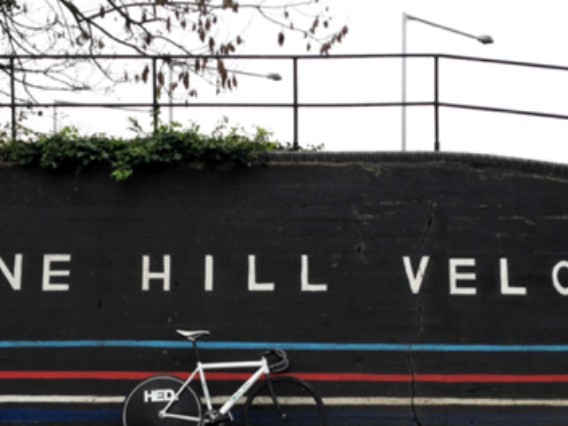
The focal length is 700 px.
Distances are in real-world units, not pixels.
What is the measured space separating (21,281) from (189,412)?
2344mm

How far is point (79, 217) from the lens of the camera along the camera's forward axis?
764 centimetres

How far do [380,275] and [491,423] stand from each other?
189 centimetres

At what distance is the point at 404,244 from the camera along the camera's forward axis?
291 inches

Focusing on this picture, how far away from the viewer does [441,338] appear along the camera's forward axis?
23.6 feet

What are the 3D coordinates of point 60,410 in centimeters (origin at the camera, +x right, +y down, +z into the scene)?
(-229, 204, 734)

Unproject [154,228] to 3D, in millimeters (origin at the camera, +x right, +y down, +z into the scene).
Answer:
(-1383, 165, 7590)

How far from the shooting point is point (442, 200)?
742 centimetres

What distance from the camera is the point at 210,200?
7603 mm

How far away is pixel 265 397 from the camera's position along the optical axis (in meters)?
7.07

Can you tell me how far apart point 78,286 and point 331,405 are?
9.66 ft

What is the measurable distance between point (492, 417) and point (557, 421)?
2.18ft

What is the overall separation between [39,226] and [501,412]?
17.2 feet

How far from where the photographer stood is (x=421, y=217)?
741 centimetres

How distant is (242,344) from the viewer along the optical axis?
289 inches

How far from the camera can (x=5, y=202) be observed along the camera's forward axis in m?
7.73

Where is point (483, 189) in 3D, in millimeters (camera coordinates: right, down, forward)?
(2147, -253, 7398)

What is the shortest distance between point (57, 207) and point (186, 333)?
212 centimetres
